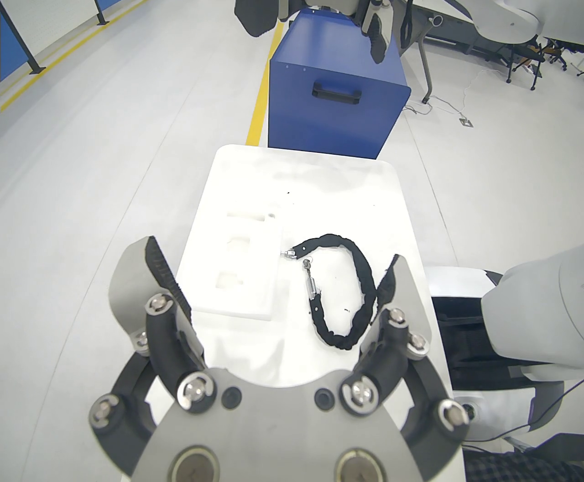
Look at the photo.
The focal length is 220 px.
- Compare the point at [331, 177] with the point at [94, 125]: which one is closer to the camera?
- the point at [331, 177]
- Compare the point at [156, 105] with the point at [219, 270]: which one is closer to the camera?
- the point at [219, 270]
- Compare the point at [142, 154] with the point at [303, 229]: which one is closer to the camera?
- the point at [303, 229]
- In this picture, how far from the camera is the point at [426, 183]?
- I'd say 1.62m.
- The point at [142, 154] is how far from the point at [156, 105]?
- Best guess: 0.64m.
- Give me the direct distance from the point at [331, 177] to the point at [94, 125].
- I'd say 2.05m.
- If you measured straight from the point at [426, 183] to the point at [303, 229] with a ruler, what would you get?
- It's about 1.54m.
